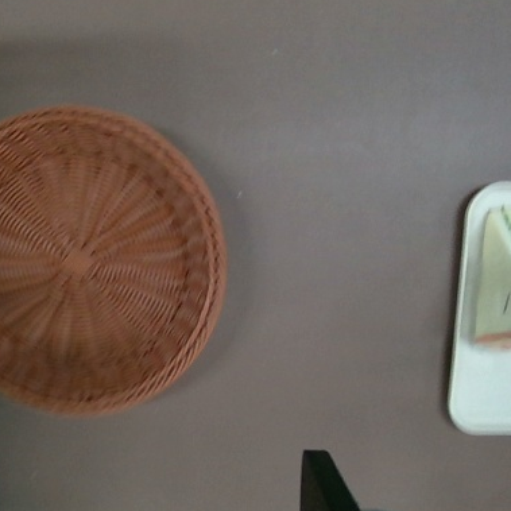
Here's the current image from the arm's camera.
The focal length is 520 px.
Input: Q: in the gripper's own frame, how should the end effector translate to align with the round orange-brown wicker basket at (x=73, y=259)?
Output: Left: 4.1 inches, then up: 0.9 inches.
Input: In the approach direction, what's the distance between the fingertips and the round orange-brown wicker basket at (x=73, y=259)?
Output: ~14.9 inches.
